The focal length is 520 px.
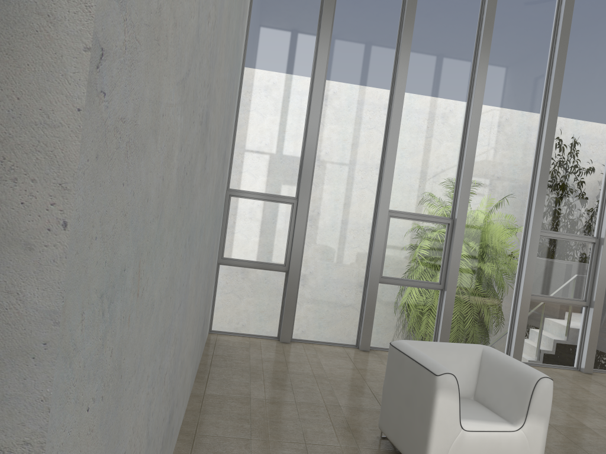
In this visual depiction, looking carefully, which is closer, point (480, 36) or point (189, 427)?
point (189, 427)

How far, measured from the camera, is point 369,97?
5.93m

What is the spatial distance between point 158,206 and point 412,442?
2.39m

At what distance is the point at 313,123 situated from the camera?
577cm

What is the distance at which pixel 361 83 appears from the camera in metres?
5.92

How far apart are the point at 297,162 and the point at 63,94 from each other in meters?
5.17

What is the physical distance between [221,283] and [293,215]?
1.11 m

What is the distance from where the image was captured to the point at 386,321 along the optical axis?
240 inches

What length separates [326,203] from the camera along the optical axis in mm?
5945

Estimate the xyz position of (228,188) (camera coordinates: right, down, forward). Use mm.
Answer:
(-830, -430, 5816)

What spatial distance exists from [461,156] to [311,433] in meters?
3.78

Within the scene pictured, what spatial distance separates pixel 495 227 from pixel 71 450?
19.3 ft

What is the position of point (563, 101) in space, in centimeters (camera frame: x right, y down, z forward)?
(306, -148, 617)

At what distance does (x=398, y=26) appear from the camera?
5.92 metres

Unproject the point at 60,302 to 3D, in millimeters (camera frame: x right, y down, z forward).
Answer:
(-354, 111, 766)

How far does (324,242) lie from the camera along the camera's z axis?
597 cm

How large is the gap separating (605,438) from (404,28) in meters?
4.42

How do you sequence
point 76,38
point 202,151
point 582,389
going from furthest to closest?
point 582,389
point 202,151
point 76,38

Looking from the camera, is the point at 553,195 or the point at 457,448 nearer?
the point at 457,448

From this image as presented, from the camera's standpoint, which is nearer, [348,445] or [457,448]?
[457,448]

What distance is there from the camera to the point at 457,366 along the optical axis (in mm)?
3599

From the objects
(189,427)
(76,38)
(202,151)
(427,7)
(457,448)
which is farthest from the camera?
(427,7)

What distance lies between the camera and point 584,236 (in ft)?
20.6
